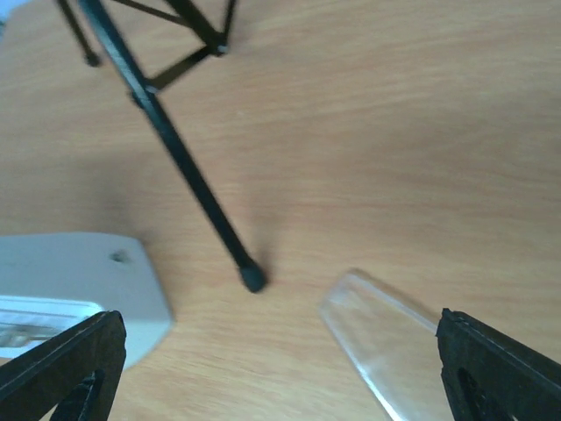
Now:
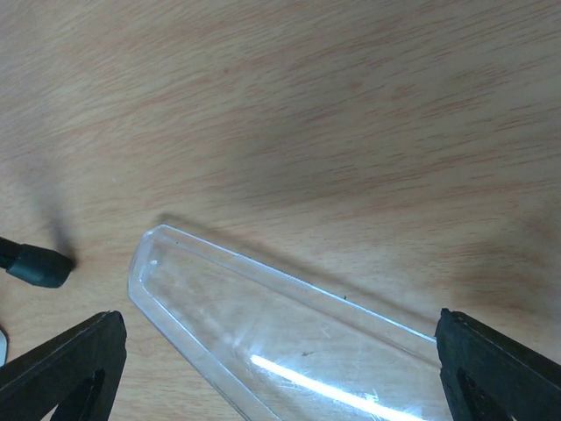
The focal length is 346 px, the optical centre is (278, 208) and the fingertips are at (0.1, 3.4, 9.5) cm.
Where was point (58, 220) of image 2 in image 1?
[266, 252]
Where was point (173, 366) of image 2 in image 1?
[323, 371]
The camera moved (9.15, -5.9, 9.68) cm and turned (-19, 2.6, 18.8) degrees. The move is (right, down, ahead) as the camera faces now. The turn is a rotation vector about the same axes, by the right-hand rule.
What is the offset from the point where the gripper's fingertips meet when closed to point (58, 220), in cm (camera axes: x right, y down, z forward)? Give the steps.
Same point in image 1: (266, 252)
Lens distortion: small
Without the rotation = (266, 252) rotated by (19, -2.6, -18.8) degrees = (246, 142)
Parallax in x = 246 − 58 = 188 px
Pixels from centre = 246 − 278 = -32 px
Depth = (focal length × move right − pixels from centre × move ahead) ÷ parallax = (346 × 9.15 − (-32) × 9.68) ÷ 188 = (3165.9 − (-309.76)) ÷ 188 = 3475.66 ÷ 188 = 18.5 cm
Right of the camera = (x − centre x) × depth ÷ focal length = (58 − 278) × 18.5 ÷ 346 = -11.8 cm
Down from the camera = (y − centre y) × depth ÷ focal length = (220 − 208) × 18.5 ÷ 346 = 0.6 cm
Offset = (right, down, depth) − fingertips = (-11.8, 0.6, 18.5) − (0.1, 3.4, 9.5) = (-11.9, -2.8, 9.0) cm
Would the fingertips close on that exact spot? no
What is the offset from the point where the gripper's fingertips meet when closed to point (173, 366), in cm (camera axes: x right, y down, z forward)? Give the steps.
Same point in image 1: (323, 371)
Lens distortion: small
Without the rotation = (323, 371) rotated by (19, -2.6, -18.8) degrees = (332, 229)
Parallax in x = 332 − 173 = 159 px
Pixels from centre = 332 − 278 = 54 px
Depth = (focal length × move right − pixels from centre × move ahead) ÷ parallax = (346 × 9.15 − 54 × 9.68) ÷ 159 = (3165.9 − 522.72) ÷ 159 = 2643.18 ÷ 159 = 16.6 cm
Right of the camera = (x − centre x) × depth ÷ focal length = (173 − 278) × 16.6 ÷ 346 = -5.0 cm
Down from the camera = (y − centre y) × depth ÷ focal length = (366 − 208) × 16.6 ÷ 346 = 7.6 cm
Offset = (right, down, depth) − fingertips = (-5.0, 7.6, 16.6) − (0.1, 3.4, 9.5) = (-5.1, 4.2, 7.1) cm
Would the fingertips close on that exact spot? no
